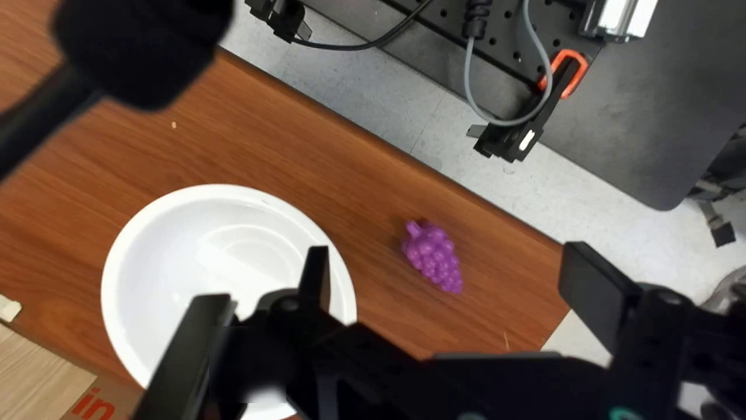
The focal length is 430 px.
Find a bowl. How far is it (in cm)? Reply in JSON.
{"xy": [218, 240], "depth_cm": 39.8}
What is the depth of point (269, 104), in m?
0.377
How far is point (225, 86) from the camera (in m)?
0.374
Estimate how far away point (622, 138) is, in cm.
40.7
